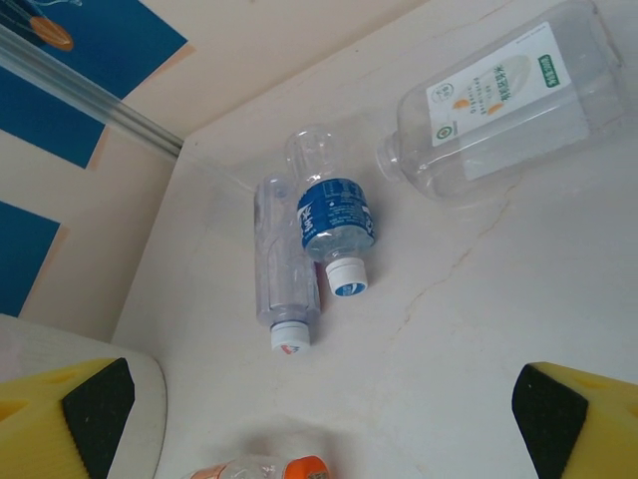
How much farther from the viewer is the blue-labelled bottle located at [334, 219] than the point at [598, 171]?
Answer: 6.8cm.
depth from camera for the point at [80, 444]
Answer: 7.7cm.
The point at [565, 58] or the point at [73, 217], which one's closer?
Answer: The point at [565, 58].
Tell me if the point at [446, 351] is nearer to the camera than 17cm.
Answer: No.
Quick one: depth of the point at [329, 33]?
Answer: 49.6cm.
